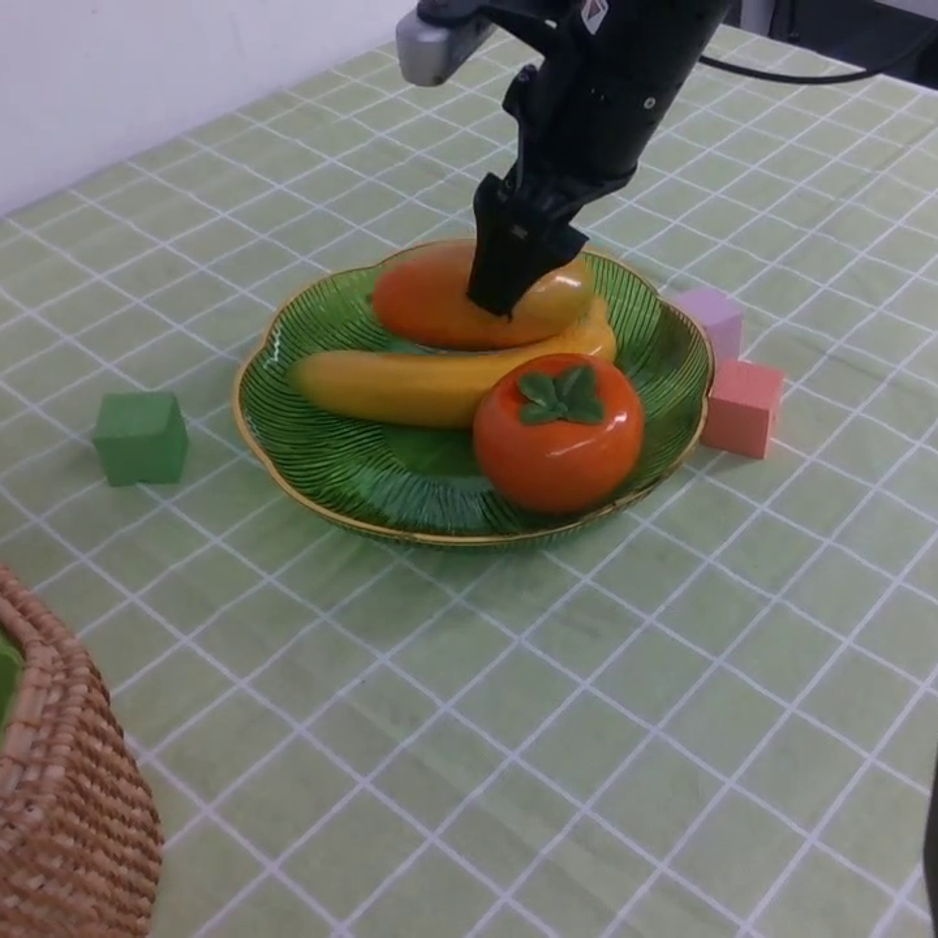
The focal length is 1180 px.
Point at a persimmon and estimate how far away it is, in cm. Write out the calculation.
Pixel: (558, 434)
Edges: (472, 433), (642, 433)
Size in pixels = 642 - 472 = 170 px
Actual size ≈ 8.8 cm
Depth = focal length * actual size / size in pixels = 1180 * 8.8 / 170 = 61.1 cm
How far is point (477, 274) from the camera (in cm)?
62.1
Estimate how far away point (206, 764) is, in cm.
51.0
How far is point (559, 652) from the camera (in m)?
0.559
